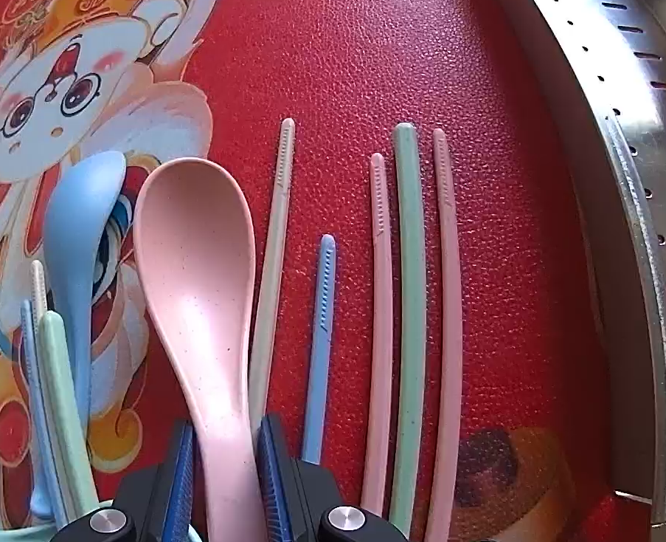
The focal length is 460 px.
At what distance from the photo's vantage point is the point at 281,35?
7.06 inches

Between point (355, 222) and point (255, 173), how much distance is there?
4.1 centimetres

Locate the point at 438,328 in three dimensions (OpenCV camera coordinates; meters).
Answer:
(0.030, 0.015, 0.125)

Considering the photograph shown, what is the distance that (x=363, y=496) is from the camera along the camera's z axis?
0.110 metres

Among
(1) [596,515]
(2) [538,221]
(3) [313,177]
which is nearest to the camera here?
(1) [596,515]

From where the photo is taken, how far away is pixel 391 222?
0.458ft

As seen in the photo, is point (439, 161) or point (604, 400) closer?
point (604, 400)

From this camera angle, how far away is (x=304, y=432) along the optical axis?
120 millimetres

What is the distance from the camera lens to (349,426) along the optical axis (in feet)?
0.395

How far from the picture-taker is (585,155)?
0.368 feet

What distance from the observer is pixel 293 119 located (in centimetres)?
16.1

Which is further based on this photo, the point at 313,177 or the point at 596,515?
the point at 313,177

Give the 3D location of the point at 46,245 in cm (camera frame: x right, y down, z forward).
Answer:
(-10.8, -1.2, 14.9)

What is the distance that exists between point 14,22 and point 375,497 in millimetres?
415

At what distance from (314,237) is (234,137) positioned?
54 millimetres

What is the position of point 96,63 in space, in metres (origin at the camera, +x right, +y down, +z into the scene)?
(-0.121, -0.119, 0.207)

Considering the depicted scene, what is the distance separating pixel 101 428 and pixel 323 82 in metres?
0.150

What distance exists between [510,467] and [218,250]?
10.5 centimetres

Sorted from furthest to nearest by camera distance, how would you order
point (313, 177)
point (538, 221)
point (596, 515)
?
point (313, 177)
point (538, 221)
point (596, 515)

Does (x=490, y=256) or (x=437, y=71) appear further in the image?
(x=437, y=71)

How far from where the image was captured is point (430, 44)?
16.1 centimetres

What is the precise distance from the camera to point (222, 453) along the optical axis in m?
0.106

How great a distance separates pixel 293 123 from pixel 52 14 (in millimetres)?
248
